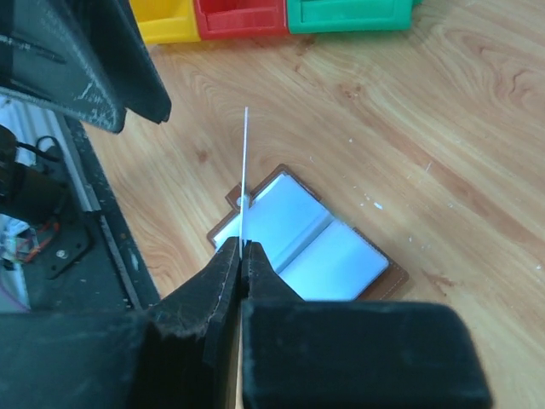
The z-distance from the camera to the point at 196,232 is 36.9 cm.
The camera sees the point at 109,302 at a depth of 37.5 cm.
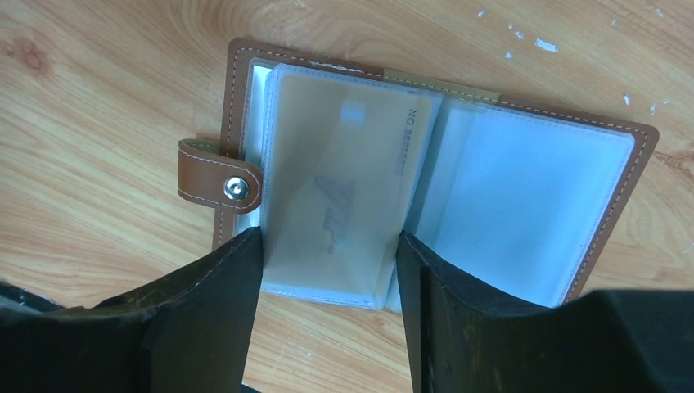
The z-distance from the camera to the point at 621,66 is 12.8 cm.
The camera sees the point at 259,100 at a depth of 13.1 cm.
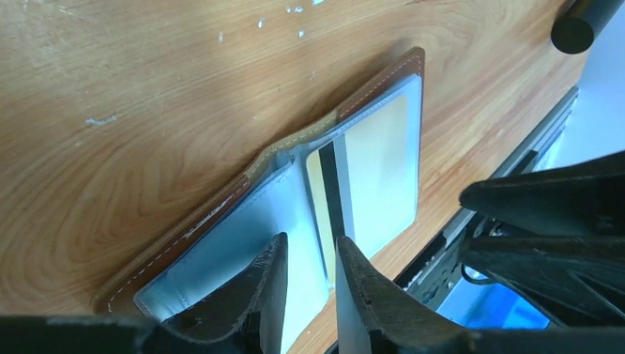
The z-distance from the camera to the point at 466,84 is 26.4 cm.
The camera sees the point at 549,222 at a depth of 16.8 cm.
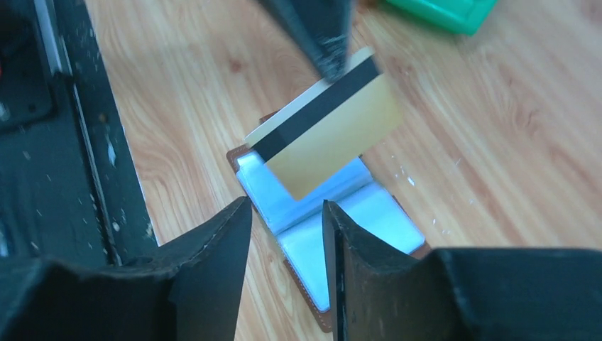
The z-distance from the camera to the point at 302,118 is 16.7 cm.
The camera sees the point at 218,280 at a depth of 9.6 cm.
